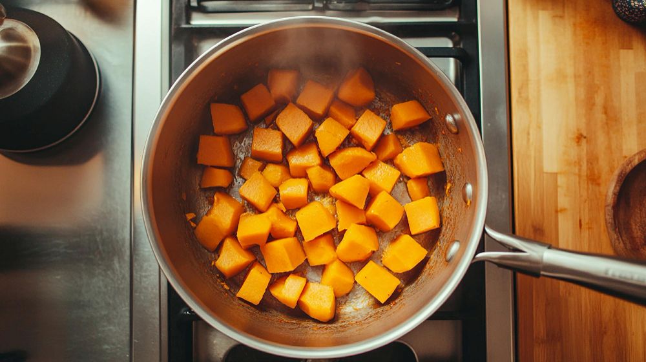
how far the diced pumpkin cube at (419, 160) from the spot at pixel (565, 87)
They're about 0.103 metres apart.

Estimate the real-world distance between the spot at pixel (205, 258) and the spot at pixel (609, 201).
Looks like 0.266 metres.

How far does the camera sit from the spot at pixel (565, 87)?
It's 0.345 metres away.

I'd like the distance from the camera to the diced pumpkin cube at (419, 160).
Around 0.367 metres.

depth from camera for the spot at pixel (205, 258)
Maybe 0.377 metres.

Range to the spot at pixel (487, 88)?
Estimated at 0.347 metres.

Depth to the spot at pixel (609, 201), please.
I'd say 0.335 metres.

